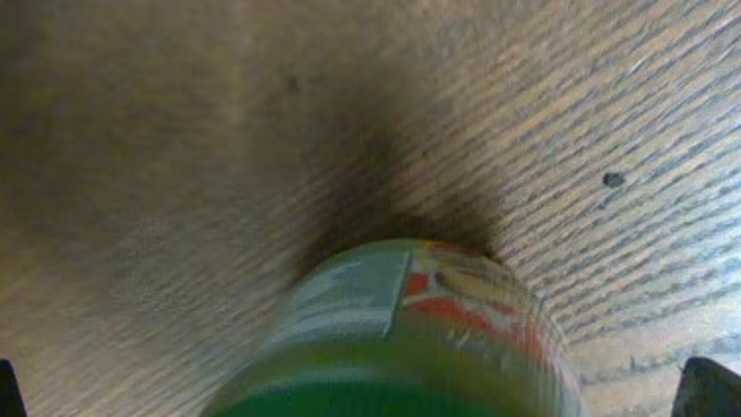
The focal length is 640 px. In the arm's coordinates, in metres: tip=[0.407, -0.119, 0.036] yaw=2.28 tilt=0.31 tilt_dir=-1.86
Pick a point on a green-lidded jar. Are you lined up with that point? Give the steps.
Green-lidded jar: pixel (401, 408)
Going straight down, the gripper lands at: (390, 281)
Gap right in the image ≈ 0.010 m
Gap up in the image ≈ 0.010 m (measured in the arm's xy plane; from this camera angle, the point appears below the landing spot)
Image right, in the arm's axes = (cos(yaw), sin(yaw)) = (cos(2.28), sin(2.28)) = (-0.651, 0.759)
Image up, in the arm's axes = (-sin(yaw), cos(yaw)) = (-0.759, -0.651)
Move = gap right × image right + gap up × image up = 0.010 × (-0.651, 0.759) + 0.010 × (-0.759, -0.651) = (-0.014, 0.001) m
Target = tip + move = (0.407, -0.119) + (-0.014, 0.001) = (0.393, -0.118) m
Distance to move = √((-0.014)² + 0.001²) = 0.014 m
Lined up (within 0.02 m)? 0.014 < 0.02, so yes
